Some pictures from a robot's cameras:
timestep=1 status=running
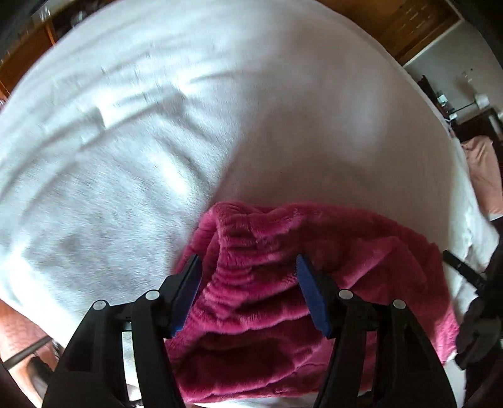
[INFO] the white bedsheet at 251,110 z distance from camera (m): 0.184
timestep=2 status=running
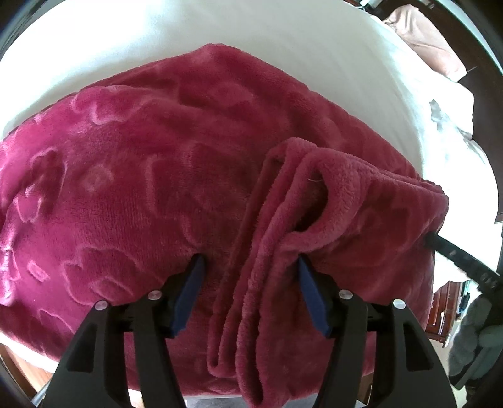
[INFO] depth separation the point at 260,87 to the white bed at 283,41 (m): 0.030
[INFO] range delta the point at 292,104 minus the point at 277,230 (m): 0.025
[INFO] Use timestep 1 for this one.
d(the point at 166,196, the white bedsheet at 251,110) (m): 0.120
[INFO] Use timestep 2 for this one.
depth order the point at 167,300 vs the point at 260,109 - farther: point at 260,109
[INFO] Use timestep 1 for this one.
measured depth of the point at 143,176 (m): 0.160
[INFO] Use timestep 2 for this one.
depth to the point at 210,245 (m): 0.122
